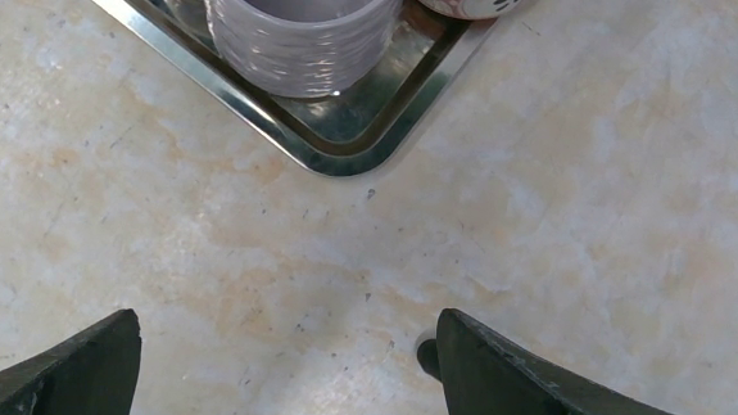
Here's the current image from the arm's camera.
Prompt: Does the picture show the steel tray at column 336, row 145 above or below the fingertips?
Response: above

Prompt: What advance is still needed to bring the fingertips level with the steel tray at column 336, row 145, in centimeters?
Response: 15.9 centimeters

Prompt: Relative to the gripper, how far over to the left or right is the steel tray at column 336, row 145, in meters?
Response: 0.023 meters to the right

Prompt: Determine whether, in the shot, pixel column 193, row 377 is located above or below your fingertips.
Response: below

